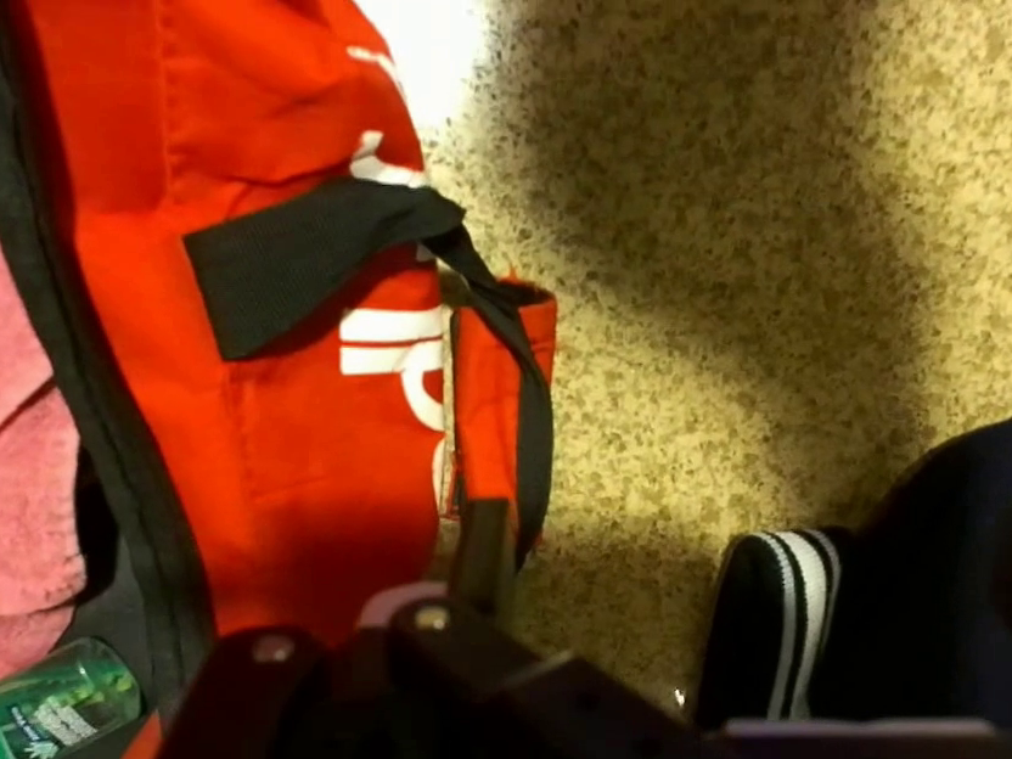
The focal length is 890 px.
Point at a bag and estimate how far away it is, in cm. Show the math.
Location: (226, 223)
Endpoints: (52, 362), (463, 228)
Apparent size = √((463 − 52)² + (362 − 228)²) = 432 px
True size ≈ 12.4 cm
Depth = focal length × true size ÷ apparent size = 890 × 12.4 ÷ 432 = 25.5 cm
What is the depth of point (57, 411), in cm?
28.9
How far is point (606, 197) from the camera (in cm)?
35.9
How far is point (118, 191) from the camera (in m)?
0.23
